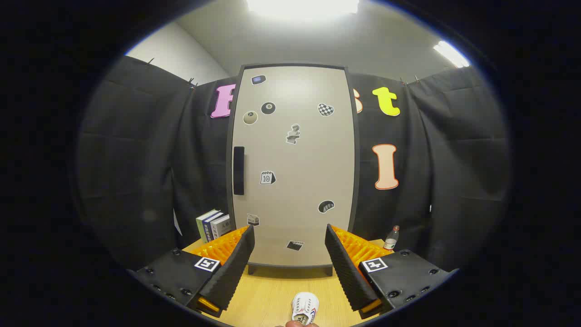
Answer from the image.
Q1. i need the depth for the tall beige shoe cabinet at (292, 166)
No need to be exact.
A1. roughly 392 millimetres

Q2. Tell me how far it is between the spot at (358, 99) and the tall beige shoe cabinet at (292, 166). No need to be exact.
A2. roughly 745 millimetres

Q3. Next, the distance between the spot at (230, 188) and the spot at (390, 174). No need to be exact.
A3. roughly 857 millimetres

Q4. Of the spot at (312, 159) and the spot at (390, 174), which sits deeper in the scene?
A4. the spot at (390, 174)

